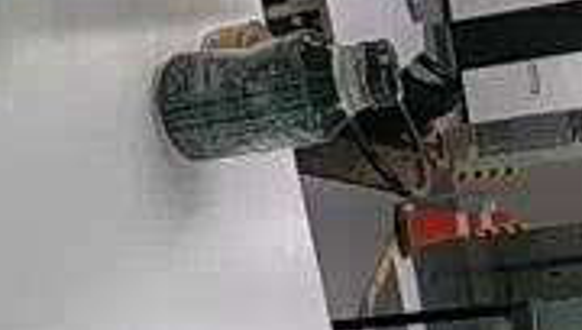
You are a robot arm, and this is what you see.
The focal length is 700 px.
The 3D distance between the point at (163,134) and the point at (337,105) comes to 10.6 centimetres.
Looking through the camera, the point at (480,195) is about 840.7 centimetres away.
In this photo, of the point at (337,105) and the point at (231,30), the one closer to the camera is the point at (337,105).
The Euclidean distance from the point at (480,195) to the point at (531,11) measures 325.8 centimetres.
